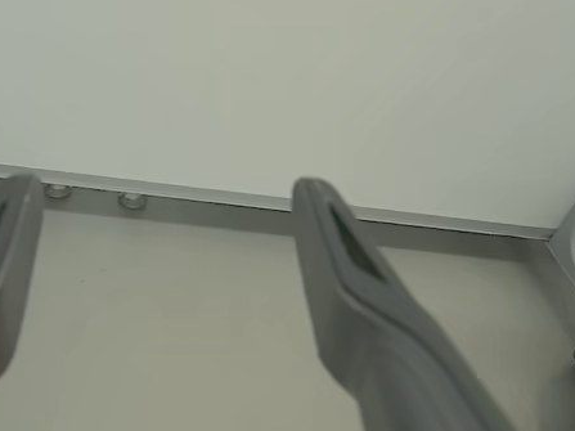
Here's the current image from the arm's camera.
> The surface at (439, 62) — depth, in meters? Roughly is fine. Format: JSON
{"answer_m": 0.69}
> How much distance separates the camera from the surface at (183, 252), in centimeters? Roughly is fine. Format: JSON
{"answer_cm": 78}
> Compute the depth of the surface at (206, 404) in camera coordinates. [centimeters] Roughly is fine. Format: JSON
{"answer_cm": 63}
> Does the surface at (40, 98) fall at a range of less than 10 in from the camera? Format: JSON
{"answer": false}
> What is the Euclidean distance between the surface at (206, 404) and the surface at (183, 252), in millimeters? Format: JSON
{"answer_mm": 205}
